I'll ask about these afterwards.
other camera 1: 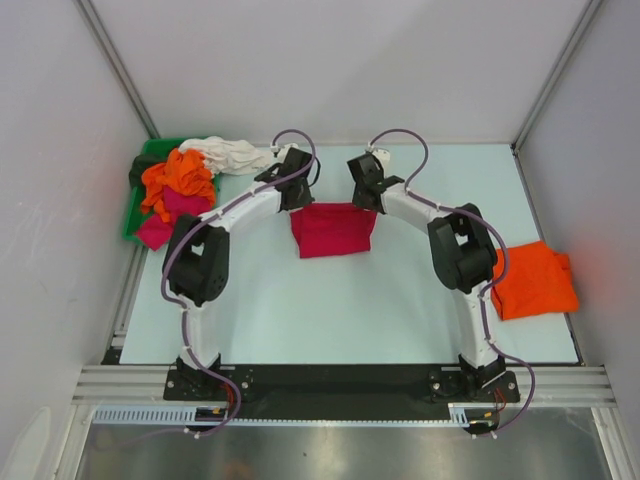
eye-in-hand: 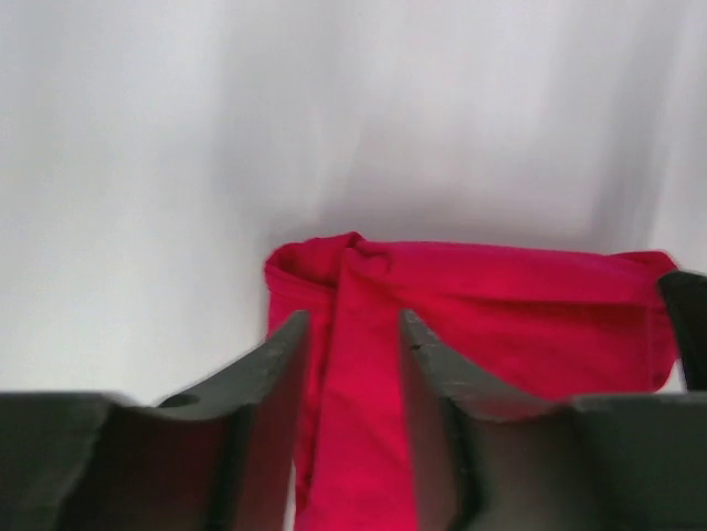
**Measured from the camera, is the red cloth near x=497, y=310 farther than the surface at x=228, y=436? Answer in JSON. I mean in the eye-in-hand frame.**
{"answer": true}

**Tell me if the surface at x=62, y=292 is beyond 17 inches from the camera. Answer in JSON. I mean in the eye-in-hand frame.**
{"answer": false}

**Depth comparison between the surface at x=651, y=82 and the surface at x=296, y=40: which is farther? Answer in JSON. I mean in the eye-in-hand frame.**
{"answer": "surface at x=651, y=82"}

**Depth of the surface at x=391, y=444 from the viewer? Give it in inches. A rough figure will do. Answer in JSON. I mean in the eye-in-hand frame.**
{"answer_in": 10}

